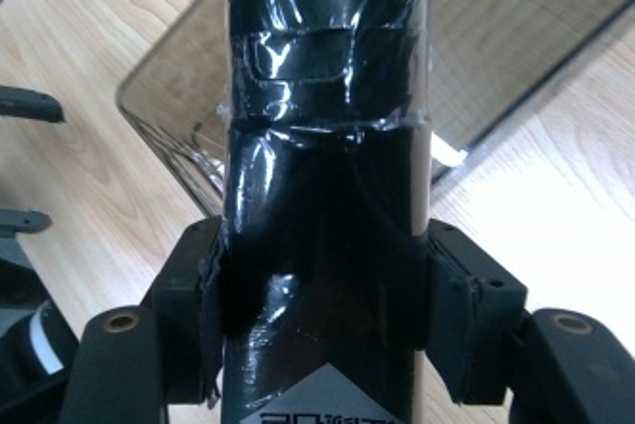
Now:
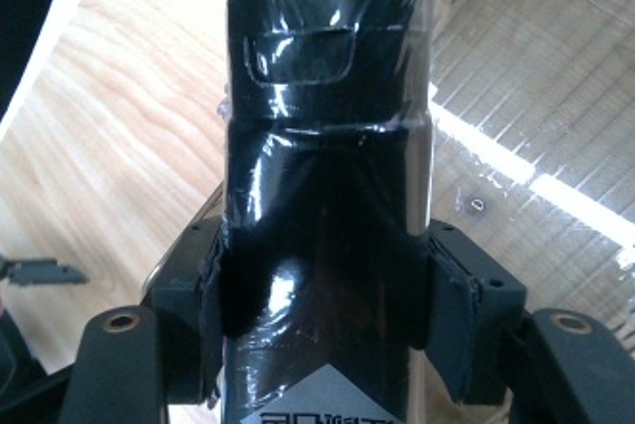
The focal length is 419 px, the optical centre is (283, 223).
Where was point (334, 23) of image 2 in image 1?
moved
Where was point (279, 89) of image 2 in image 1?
moved
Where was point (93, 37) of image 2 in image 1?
out of view
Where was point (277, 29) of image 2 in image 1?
moved
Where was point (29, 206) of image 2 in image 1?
[10, 81]
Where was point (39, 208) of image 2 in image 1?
[20, 82]
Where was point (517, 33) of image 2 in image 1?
out of view
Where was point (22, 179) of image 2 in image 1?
[5, 57]
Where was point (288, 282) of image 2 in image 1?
moved
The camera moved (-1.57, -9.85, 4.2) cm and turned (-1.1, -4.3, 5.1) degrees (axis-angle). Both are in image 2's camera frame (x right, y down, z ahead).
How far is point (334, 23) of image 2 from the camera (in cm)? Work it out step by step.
Match in image 1: it moved, so can't triangulate
Depth by eye: about 6.7 cm
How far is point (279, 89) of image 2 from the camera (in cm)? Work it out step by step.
Match in image 1: it moved, so can't triangulate
Depth by eye: about 7.1 cm
